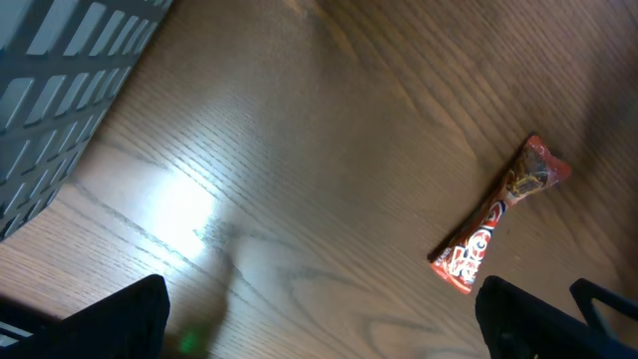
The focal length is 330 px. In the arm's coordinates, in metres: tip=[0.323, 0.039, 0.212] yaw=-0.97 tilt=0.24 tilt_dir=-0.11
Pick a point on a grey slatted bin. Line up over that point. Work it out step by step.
Grey slatted bin: pixel (74, 41)
Going straight down, the gripper lands at: (283, 151)
Error right in the picture ≈ -0.103 m
Error up in the picture ≈ 0.078 m
Picture right, in the arm's axes = (cos(yaw), sin(yaw)) = (cos(-0.97), sin(-0.97)) = (0.565, -0.825)
Picture up, in the arm's axes = (-sin(yaw), cos(yaw)) = (0.825, 0.565)
Move = error right * picture right + error up * picture up = -0.103 * (0.565, -0.825) + 0.078 * (0.825, 0.565) = (0.006, 0.129) m
Target = tip + move = (0.323, 0.039) + (0.006, 0.129) = (0.329, 0.168) m
Distance to move = sqrt(0.006^2 + 0.129^2) = 0.129 m
Lined up to begin with (within 0.02 m)? 0.129 >= 0.02, so no
